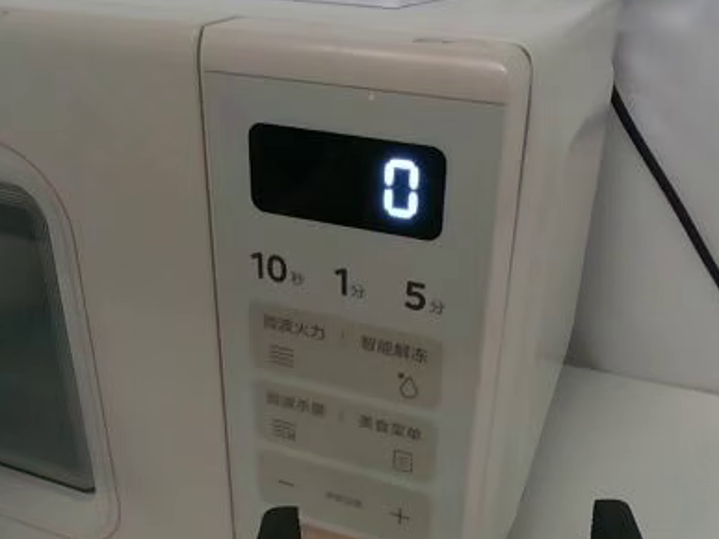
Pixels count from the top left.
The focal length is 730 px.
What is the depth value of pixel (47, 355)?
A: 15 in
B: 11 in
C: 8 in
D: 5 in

B

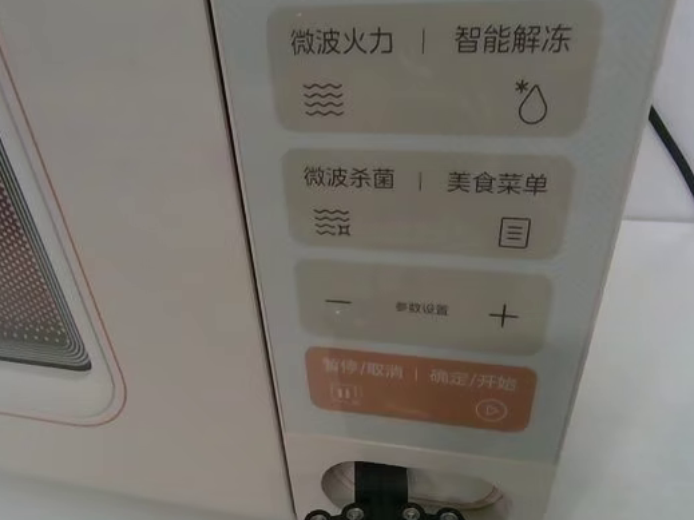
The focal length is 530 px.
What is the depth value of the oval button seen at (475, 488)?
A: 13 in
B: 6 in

B

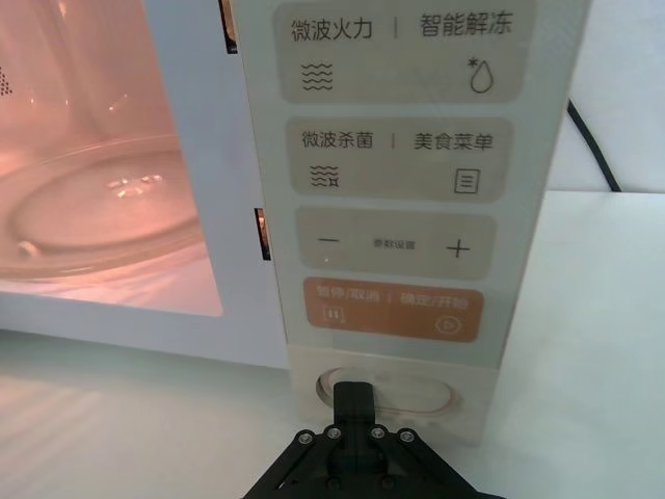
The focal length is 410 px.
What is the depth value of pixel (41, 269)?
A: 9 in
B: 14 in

A

